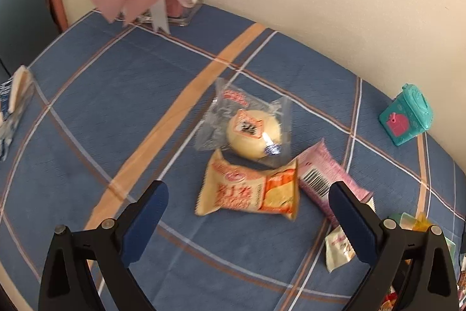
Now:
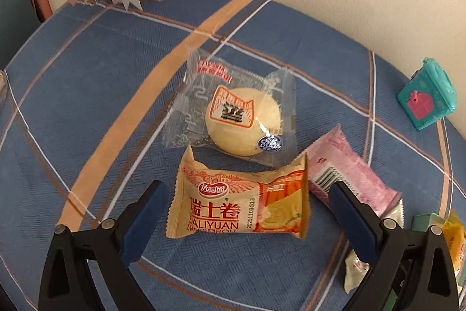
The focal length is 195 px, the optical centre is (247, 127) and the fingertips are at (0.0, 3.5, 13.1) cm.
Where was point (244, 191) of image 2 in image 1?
[255, 179]
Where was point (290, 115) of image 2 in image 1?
[287, 131]
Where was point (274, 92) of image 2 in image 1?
[277, 115]
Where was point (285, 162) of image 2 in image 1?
[282, 164]
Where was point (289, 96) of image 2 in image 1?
[287, 118]
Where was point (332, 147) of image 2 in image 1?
[316, 155]
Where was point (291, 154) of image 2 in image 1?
[286, 159]
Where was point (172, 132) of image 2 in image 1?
[203, 139]
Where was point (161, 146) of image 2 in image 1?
[193, 149]
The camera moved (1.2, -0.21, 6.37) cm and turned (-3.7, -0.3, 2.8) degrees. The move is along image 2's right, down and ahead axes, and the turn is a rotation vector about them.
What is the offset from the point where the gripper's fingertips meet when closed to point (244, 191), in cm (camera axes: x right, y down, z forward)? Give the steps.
Match in image 1: (255, 179)
Lens distortion: small
With the camera's turn undone = (255, 179) rotated by (3.7, 0.3, -2.8) degrees = (258, 165)
Shift in y = 165 − 191 = -26 px
Pixels from centre = 165 − 127 = 38 px
Depth = (focal length × move down − pixels from centre × move ahead) ÷ shift = (195 × (-0.21) − 38 × 6.37) ÷ (-26) = (-40.95 − 242.06) ÷ (-26) = -283.01 ÷ (-26) = 10.9 cm
Right of the camera = (x − centre x) × depth ÷ focal length = (244 − 247) × 10.9 ÷ 195 = -0.2 cm
Down from the camera = (y − centre y) × depth ÷ focal length = (191 − 127) × 10.9 ÷ 195 = 3.6 cm
From the fingertips = (right, down, depth) − fingertips = (-0.2, 3.6, 10.9) − (0.0, 3.5, 13.1) = (-0.2, 0.1, -2.2) cm
Between the fingers? yes
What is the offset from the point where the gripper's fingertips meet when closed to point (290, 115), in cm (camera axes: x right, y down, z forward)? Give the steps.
Match in image 1: (287, 131)
Lens distortion: small
With the camera's turn undone = (287, 131) rotated by (3.7, 0.3, -2.8) degrees = (288, 116)
Shift in x = 288 − 290 = -2 px, too small to triangulate
Depth ≈ 14.6 cm
Right of the camera = (x − centre x) × depth ÷ focal length = (290 − 247) × 14.6 ÷ 195 = 3.2 cm
Down from the camera = (y − centre y) × depth ÷ focal length = (115 − 127) × 14.6 ÷ 195 = -0.9 cm
From the fingertips = (right, down, depth) − fingertips = (3.2, -0.9, 14.6) − (0.0, 3.5, 13.1) = (3.2, -4.4, 1.5) cm
Between the fingers? no
